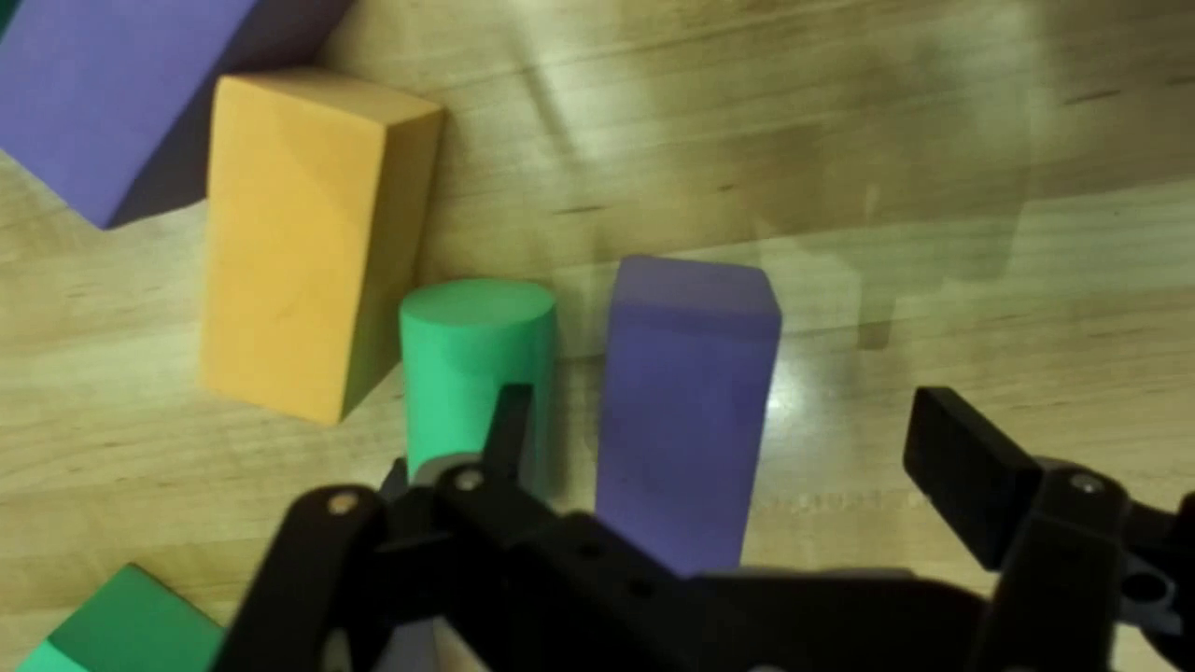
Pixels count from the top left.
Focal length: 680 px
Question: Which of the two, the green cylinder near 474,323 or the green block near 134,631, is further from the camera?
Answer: The farther one is the green block.

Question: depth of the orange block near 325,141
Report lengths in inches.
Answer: The orange block near 325,141 sits about 5.6 inches away.

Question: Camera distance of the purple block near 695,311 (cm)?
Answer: Looks like 14.2 centimeters.

